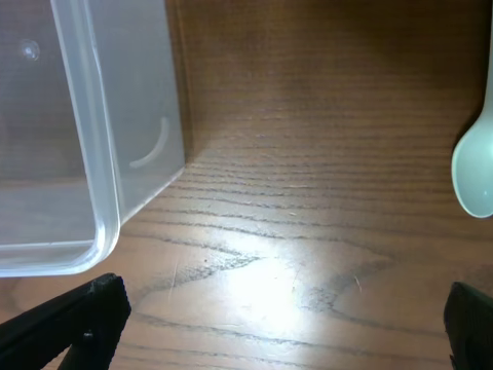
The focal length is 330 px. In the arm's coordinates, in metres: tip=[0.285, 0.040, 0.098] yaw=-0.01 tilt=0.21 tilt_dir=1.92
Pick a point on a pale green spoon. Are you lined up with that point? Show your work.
Pale green spoon: at (489, 154)
Where the gripper would land: (296, 200)
Offset right in the picture ≈ 0.104 m
Offset up in the picture ≈ 0.031 m
Picture right, in the arm's axes = (cos(yaw), sin(yaw)) = (cos(-0.01), sin(-0.01)) = (1.000, -0.010)
Picture up, in the arm's axes = (-sin(yaw), cos(yaw)) = (0.010, 1.000)
Move = offset right × picture right + offset up × picture up = 0.104 × (1.000, -0.010) + 0.031 × (0.010, 1.000) = (0.104, 0.030) m
Goal = tip + move = (0.285, 0.040) + (0.104, 0.030) = (0.389, 0.070) m
Distance to move = √(0.104² + 0.030²) = 0.108 m
Lined up (within 0.02 m)? 0.108 ≥ 0.02, so no
